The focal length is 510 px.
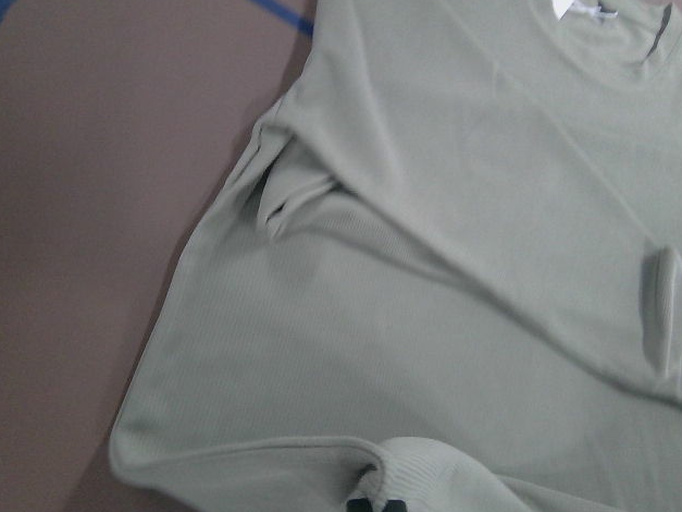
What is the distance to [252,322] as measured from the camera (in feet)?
1.00

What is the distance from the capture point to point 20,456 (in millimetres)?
257

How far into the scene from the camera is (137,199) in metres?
0.29

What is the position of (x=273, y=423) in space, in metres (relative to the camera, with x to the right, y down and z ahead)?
(-0.040, 0.100, 0.302)

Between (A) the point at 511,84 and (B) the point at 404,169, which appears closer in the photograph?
(B) the point at 404,169

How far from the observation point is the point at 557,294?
0.40 meters

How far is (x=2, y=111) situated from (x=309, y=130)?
172mm

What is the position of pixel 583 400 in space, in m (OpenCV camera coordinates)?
(0.193, 0.115, 0.402)

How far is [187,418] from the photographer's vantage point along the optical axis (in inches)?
11.10

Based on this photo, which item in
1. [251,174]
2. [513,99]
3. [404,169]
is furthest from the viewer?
[513,99]

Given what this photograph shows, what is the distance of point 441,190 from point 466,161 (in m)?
0.03

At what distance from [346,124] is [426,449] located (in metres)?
0.22

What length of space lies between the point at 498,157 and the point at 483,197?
35 mm

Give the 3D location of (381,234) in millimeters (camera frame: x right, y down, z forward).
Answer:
(28, -15, 346)

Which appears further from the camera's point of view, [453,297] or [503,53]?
[503,53]

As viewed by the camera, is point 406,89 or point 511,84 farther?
point 511,84

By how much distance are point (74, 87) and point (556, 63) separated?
1.197 feet

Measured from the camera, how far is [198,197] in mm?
302

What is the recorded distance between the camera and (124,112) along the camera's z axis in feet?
0.95

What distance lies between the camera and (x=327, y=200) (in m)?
0.33

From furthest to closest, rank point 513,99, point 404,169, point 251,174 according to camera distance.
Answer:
point 513,99 → point 404,169 → point 251,174

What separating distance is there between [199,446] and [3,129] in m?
0.20

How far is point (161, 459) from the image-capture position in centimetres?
26.9
